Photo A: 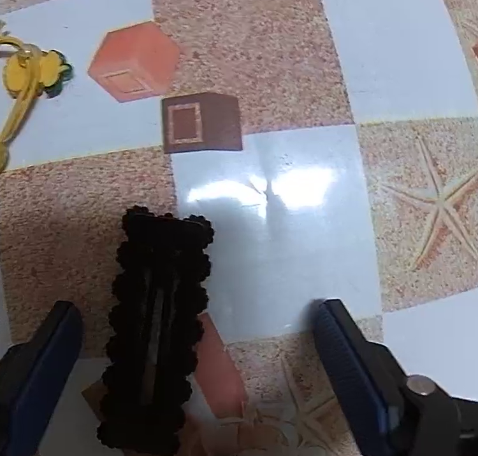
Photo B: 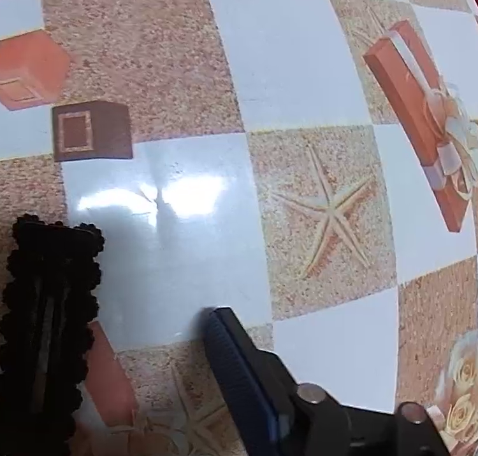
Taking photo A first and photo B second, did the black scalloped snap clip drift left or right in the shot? left
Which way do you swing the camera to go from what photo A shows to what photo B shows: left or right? right
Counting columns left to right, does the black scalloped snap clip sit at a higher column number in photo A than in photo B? yes
